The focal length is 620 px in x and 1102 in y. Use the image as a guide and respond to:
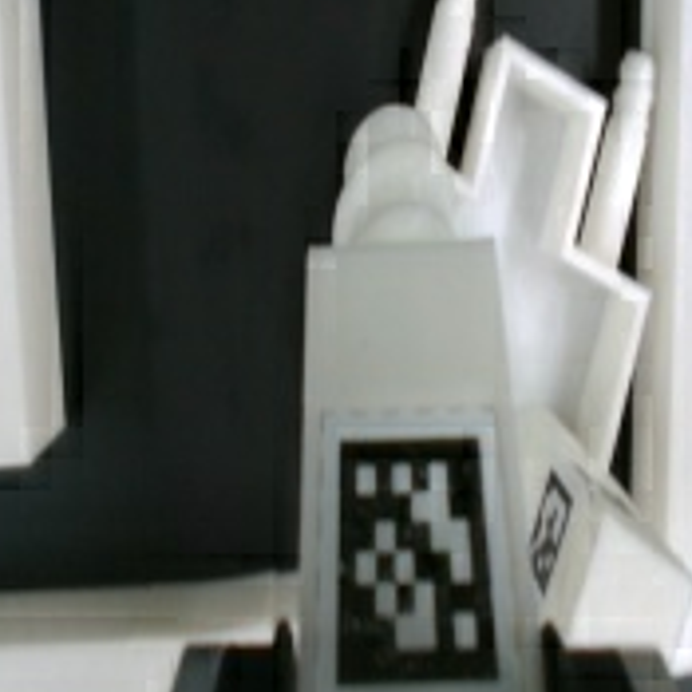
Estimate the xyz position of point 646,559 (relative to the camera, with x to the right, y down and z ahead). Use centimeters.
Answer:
(8.3, 3.3, 17.0)

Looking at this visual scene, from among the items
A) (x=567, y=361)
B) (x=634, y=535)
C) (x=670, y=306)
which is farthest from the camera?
(x=567, y=361)

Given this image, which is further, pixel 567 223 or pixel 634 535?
pixel 567 223

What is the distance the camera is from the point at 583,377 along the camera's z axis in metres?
0.255

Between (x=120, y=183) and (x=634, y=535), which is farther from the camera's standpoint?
(x=120, y=183)

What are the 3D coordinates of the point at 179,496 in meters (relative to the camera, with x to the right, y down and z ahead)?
(-0.068, 0.035, 0.258)

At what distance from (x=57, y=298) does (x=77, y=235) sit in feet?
0.053

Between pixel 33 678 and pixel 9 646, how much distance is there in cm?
1.1

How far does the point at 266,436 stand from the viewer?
0.256 metres

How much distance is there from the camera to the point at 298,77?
242mm

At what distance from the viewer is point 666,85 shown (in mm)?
225

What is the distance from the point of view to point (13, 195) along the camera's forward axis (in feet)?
0.715

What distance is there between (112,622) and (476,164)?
16.2 centimetres

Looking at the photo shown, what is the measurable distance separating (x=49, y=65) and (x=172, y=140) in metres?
0.046

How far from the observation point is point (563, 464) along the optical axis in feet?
0.656

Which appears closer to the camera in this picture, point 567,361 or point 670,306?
point 670,306

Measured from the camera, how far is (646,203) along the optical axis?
240 millimetres

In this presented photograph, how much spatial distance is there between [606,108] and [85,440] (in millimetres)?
220

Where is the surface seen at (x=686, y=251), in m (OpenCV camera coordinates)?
(0.123, -0.019, 0.221)

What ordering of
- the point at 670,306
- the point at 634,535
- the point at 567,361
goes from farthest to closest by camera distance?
the point at 567,361 > the point at 670,306 > the point at 634,535

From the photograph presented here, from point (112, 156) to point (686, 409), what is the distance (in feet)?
0.730

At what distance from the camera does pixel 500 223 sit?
24.7 cm

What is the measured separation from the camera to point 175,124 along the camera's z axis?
0.243 metres
